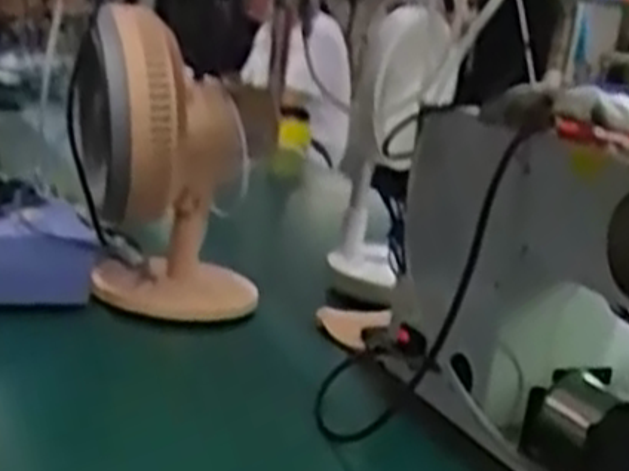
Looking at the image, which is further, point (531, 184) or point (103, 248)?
point (103, 248)

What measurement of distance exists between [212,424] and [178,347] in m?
0.089

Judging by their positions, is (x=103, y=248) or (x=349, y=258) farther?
(x=349, y=258)

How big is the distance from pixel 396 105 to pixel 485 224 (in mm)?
322

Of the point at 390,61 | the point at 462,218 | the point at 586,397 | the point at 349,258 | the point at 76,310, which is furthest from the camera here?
the point at 349,258

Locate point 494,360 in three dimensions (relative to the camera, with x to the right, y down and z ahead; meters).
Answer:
(0.161, 0.112, 0.987)

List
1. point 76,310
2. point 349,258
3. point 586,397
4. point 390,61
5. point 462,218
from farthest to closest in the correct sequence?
point 349,258 > point 390,61 > point 76,310 > point 462,218 > point 586,397

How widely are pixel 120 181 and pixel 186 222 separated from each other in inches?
4.32

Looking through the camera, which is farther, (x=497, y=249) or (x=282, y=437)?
(x=282, y=437)

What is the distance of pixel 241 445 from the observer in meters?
1.168

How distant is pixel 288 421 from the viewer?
1171 mm

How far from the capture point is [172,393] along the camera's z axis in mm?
1136

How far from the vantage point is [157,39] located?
3.550ft

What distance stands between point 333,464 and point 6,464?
1.121ft

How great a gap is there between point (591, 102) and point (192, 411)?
0.511m

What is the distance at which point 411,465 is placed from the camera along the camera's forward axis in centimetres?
114.6

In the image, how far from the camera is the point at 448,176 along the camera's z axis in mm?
1016

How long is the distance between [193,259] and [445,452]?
1.264 ft

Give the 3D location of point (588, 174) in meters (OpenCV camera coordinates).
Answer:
(0.204, -0.046, 0.826)

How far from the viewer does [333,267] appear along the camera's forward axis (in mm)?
1383

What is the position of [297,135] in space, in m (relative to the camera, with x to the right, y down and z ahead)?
(-0.037, -0.217, 2.398)

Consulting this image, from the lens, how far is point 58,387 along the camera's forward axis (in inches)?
41.89

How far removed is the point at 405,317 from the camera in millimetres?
1089
